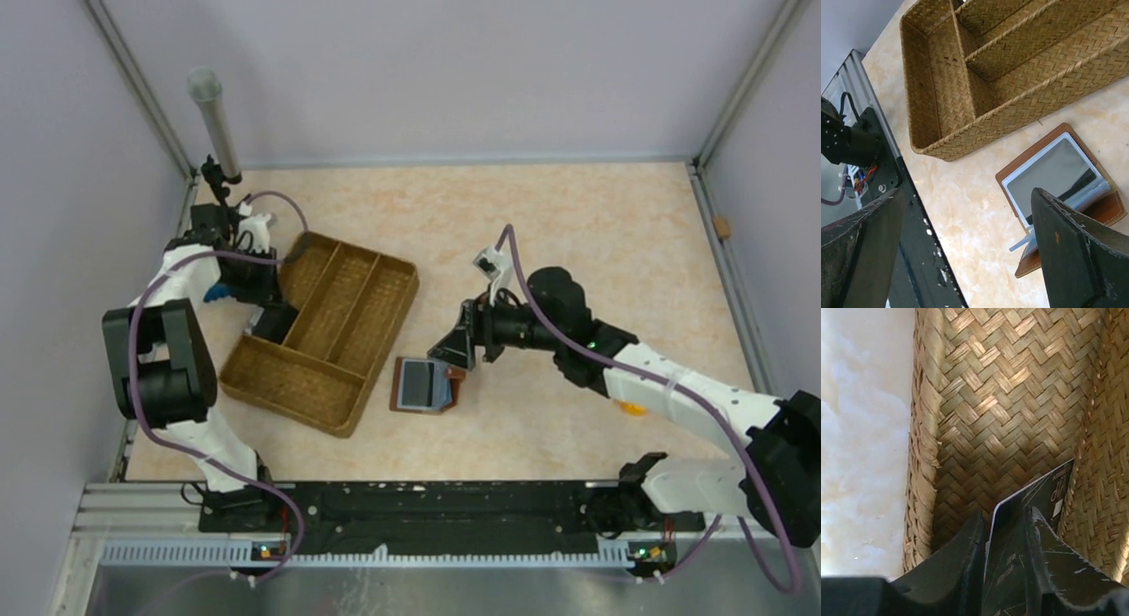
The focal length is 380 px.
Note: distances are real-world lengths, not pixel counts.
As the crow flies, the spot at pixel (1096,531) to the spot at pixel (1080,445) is 0.04 m.
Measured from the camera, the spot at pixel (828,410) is 0.17 m away.
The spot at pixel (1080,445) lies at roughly 0.19 m from the camera.
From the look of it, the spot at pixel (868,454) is 0.18 m from the camera.
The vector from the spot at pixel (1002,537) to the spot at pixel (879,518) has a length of 0.07 m.
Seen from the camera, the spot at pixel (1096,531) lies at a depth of 0.17 m.
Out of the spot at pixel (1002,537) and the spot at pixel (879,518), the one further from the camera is the spot at pixel (879,518).
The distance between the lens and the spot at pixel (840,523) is 0.19 m.
